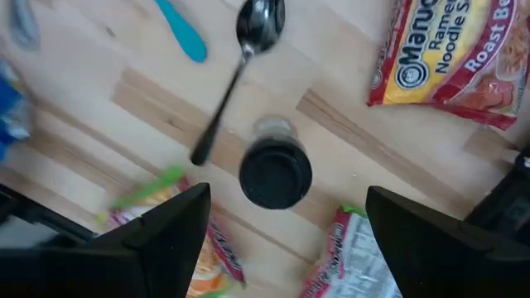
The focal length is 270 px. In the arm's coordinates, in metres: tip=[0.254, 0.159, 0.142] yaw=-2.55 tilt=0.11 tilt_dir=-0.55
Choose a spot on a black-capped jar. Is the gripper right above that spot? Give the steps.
Black-capped jar: pixel (275, 169)
Going straight down, the gripper lands at: (287, 161)
Offset right in the image: about -0.007 m
Offset up in the image: about -0.005 m
Image right, in the arm's axes = (cos(yaw), sin(yaw)) = (cos(-2.55), sin(-2.55)) = (-0.830, -0.558)
Image up, in the arm's axes = (-sin(yaw), cos(yaw)) = (0.558, -0.830)
Move = offset right * image right + offset up * image up = -0.007 * (-0.830, -0.558) + (-0.005) * (0.558, -0.830) = (0.003, 0.008) m
Goal = tip + move = (0.254, 0.159) + (0.003, 0.008) = (0.257, 0.167) m
Length of the move = sqrt(0.003^2 + 0.008^2) = 0.009 m
Lined up (within 0.02 m)? 0.009 < 0.02, so yes
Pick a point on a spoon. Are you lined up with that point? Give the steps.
Spoon: pixel (241, 70)
Going straight down, the gripper lands at: (287, 161)
Offset right in the image: about -0.040 m
Offset up in the image: about 0.053 m
Image right, in the arm's axes = (cos(yaw), sin(yaw)) = (cos(-2.55), sin(-2.55)) = (-0.830, -0.558)
Image up, in the arm's axes = (-sin(yaw), cos(yaw)) = (0.558, -0.830)
Move = offset right * image right + offset up * image up = -0.040 * (-0.830, -0.558) + 0.053 * (0.558, -0.830) = (0.063, -0.022) m
Goal = tip + move = (0.254, 0.159) + (0.063, -0.022) = (0.317, 0.137) m
Length of the move = sqrt(0.063^2 + (-0.022)^2) = 0.067 m
Lined up (within 0.02 m)? 0.067 >= 0.02, so no
